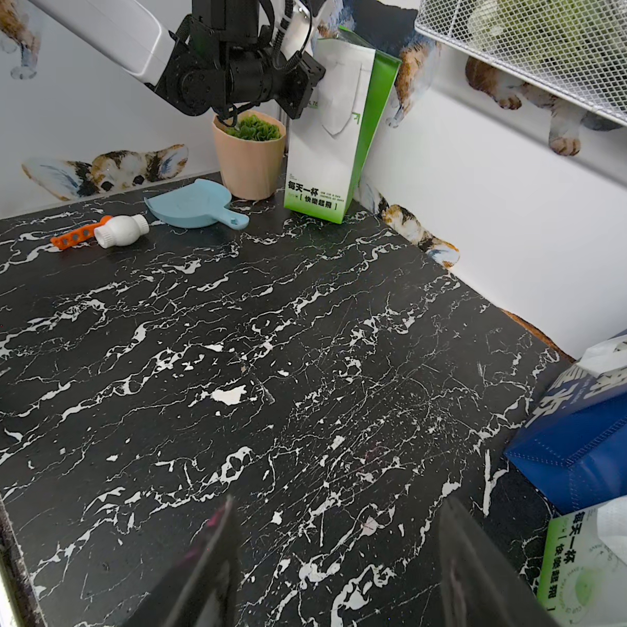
Q1. How far ahead along the tool axis is the takeout bag near (626,412) from the TCP?
(A) 0.439 m (B) 0.096 m (C) 0.205 m
A1. C

Q2. Could you tell me how far to the left or right the takeout bag near (626,412) is from the fingers?
(A) left by 0.274 m (B) right by 0.274 m
A2. B

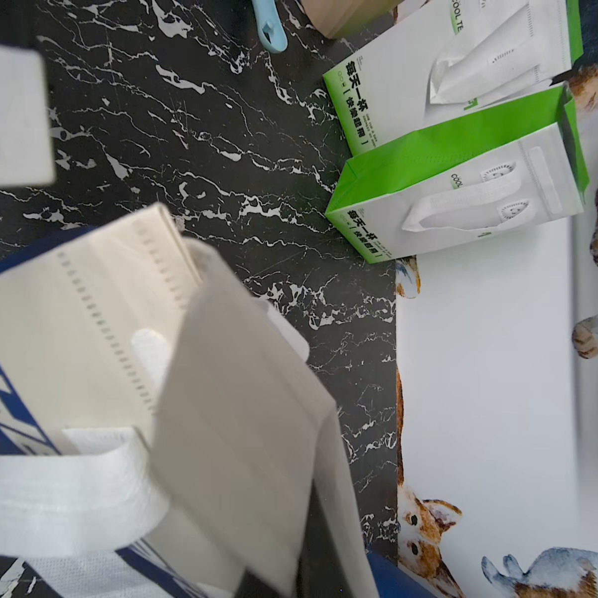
Q3. How far ahead along the tool axis is the white handle near (488,192) from the TCP?
(A) 0.195 m (B) 0.399 m (C) 0.279 m (D) 0.570 m
A3. C

Q4. Could you tell me how far to the left or right the white handle near (488,192) is from the fingers?
(A) left by 0.186 m (B) right by 0.186 m
A4. B

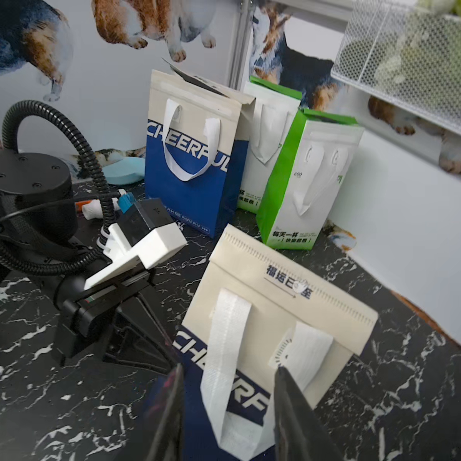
Q5. How far ahead along the tool axis is the bag near (321,143) from the TCP?
(A) 1.152 m (B) 1.943 m (C) 0.405 m (D) 0.683 m
A5. C

Q6. Could you tell me how far to the left or right the bag near (321,143) is from the fingers?
(A) right by 0.155 m (B) left by 0.155 m
A6. A

